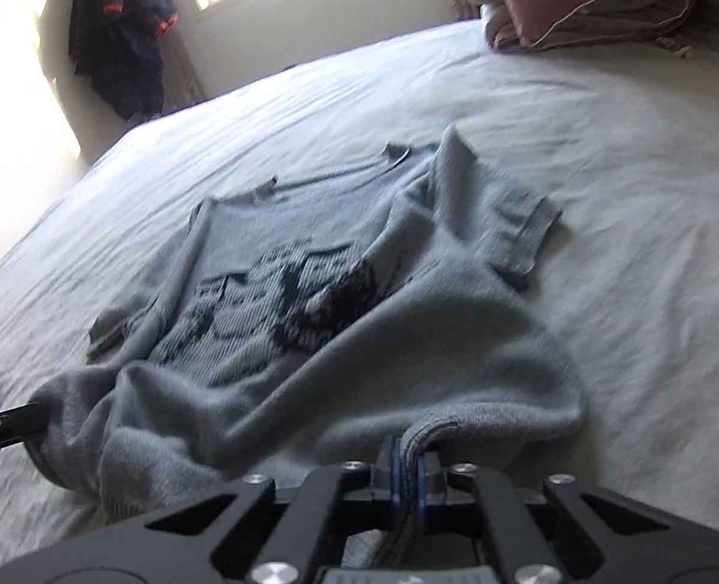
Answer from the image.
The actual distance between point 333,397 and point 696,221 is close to two hundred eighty-nine millimetres.
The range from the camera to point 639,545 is fifty-two millimetres.
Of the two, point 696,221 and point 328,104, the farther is point 328,104.
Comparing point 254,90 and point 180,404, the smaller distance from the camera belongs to point 180,404.
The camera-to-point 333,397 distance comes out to two hundred thirty-six millimetres.
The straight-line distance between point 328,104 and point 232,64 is two thousand forty-six millimetres.
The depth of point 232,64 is two thousand four hundred twenty-four millimetres.
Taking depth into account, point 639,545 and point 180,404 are two hundred twenty-eight millimetres apart.
